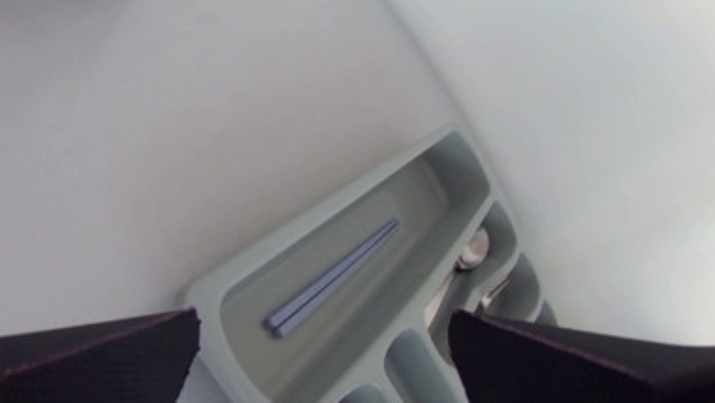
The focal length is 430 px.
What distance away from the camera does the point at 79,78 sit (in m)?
0.200

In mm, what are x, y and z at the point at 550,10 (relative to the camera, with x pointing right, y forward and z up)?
(293, 552, 286)

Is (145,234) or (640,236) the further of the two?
(640,236)

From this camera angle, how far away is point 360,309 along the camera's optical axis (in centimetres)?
28.9

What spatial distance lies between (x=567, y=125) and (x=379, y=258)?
0.449 meters

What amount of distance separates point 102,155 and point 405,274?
227mm

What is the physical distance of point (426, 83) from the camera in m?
0.599

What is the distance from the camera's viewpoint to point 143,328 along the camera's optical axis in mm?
71

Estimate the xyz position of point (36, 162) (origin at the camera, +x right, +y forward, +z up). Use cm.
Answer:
(-15.5, 16.5, 2.0)

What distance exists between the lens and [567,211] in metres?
0.664

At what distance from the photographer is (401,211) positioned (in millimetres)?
393

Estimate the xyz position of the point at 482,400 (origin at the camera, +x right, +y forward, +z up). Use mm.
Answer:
(28, 84, -43)

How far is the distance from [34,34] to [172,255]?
15.7 cm

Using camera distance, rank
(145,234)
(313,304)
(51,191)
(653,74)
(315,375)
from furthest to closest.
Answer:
(653,74) > (313,304) > (315,375) > (145,234) > (51,191)

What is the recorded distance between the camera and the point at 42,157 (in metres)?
0.168

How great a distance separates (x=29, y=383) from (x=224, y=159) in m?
0.234

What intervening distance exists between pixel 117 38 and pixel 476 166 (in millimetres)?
360

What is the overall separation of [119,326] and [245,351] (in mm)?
158

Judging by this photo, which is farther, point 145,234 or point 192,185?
point 192,185

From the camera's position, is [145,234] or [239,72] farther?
[239,72]

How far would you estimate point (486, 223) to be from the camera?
0.451 meters

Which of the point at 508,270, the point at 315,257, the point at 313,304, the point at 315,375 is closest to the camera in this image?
the point at 315,375

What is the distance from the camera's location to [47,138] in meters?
0.174
